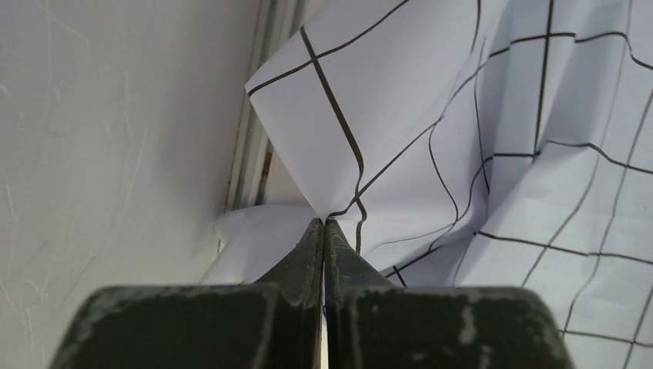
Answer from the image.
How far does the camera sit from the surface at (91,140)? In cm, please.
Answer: 20.0 centimetres.
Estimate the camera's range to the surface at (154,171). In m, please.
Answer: 0.273 metres.
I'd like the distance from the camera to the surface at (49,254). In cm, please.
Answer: 19.7 centimetres.
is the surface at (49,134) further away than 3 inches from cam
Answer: Yep.
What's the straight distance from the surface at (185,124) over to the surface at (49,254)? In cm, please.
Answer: 14.2 centimetres.
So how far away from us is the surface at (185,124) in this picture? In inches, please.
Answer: 11.5 inches.
